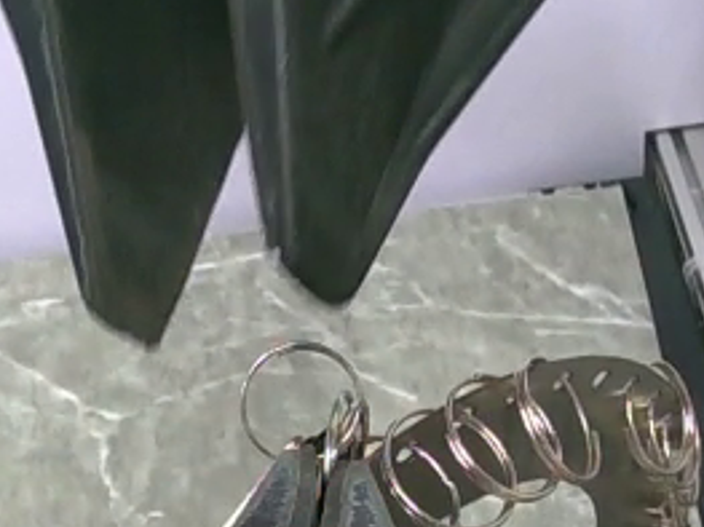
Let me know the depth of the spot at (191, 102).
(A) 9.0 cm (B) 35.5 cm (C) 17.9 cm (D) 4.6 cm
C
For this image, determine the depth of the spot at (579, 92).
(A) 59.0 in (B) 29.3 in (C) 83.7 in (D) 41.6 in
B
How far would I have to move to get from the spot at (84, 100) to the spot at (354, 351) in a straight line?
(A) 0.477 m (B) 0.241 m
A
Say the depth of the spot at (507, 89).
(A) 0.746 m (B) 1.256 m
A
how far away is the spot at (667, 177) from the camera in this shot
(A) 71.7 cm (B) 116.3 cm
A
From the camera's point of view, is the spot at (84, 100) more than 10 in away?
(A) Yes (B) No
B
